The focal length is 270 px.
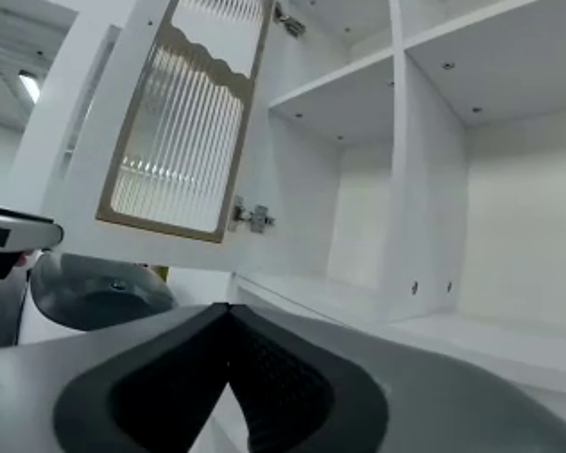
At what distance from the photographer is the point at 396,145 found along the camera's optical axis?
0.271 m

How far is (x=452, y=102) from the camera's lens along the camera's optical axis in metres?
0.359

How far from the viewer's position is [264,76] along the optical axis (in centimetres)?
47.2

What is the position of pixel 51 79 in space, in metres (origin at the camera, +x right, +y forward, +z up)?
(-1.150, 0.914, 0.705)

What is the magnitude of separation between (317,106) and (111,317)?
2.462ft

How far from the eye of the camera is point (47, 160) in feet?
3.191

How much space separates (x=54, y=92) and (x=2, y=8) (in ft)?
4.139

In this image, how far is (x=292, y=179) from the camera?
1.763 feet

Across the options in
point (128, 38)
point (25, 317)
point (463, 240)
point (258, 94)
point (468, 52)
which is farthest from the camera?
point (25, 317)

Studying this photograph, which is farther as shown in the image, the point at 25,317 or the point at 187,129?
the point at 25,317

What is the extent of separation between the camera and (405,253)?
0.275m

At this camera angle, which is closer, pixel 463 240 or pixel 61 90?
pixel 463 240

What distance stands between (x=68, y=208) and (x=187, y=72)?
10.94 inches

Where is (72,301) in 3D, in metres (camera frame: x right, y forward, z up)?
(-0.561, 0.611, -0.233)

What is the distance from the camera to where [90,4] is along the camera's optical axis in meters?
0.942

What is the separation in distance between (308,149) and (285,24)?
286mm

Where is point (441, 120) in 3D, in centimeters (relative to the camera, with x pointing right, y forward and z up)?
(21.9, 33.4, 13.3)

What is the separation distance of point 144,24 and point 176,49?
0.066 meters

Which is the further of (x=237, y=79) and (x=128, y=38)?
(x=237, y=79)

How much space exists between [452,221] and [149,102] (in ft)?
1.528

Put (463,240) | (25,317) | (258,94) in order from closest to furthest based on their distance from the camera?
1. (463,240)
2. (258,94)
3. (25,317)

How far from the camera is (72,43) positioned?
0.941 meters

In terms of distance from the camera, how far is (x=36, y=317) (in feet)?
1.853
